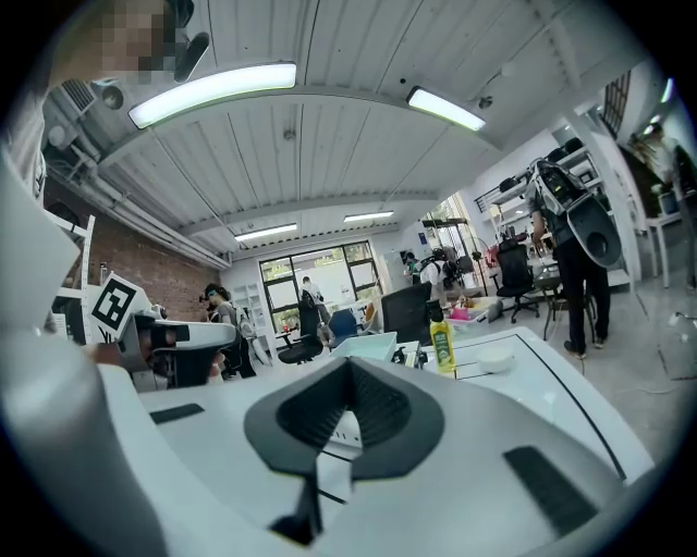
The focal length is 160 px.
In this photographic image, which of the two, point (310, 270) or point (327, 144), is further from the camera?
point (310, 270)

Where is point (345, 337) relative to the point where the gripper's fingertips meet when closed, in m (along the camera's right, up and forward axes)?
(-0.040, -0.809, 2.094)

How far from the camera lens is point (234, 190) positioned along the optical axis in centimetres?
195.7

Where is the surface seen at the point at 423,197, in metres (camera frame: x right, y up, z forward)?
(1.729, 1.839, 3.449)

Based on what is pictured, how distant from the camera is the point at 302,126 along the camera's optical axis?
4.487ft

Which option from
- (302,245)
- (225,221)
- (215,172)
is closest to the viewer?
(215,172)

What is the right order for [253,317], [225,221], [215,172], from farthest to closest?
[253,317] > [225,221] > [215,172]

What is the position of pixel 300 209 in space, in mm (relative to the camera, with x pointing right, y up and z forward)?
(-866, 1174, 2720)

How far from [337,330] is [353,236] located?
2.954 metres

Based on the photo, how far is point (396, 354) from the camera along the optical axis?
0.399 meters

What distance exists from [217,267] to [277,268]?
1571 millimetres

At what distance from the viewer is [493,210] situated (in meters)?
4.534

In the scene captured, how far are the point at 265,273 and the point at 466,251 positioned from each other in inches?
249.98

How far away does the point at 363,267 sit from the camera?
4499mm

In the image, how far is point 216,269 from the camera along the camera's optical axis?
3.639 m

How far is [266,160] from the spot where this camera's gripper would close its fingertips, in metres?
2.385

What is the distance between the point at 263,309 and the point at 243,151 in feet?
10.992

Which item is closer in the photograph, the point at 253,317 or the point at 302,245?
the point at 253,317

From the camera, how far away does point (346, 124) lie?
1477 millimetres

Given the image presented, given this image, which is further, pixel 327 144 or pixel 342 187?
pixel 342 187

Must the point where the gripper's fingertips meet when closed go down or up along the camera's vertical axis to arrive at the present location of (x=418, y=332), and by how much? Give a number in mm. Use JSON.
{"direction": "down", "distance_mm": 437}

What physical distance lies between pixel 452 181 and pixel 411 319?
138.40 inches

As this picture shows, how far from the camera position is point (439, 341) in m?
0.377

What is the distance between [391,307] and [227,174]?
2.463 m

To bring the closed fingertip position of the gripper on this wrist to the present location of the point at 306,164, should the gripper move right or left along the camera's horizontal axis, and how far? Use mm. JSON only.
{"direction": "left", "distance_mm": 576}

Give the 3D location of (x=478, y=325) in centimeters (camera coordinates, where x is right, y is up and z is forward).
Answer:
(159.1, -61.6, 167.1)

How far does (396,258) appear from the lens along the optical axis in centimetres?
452.6
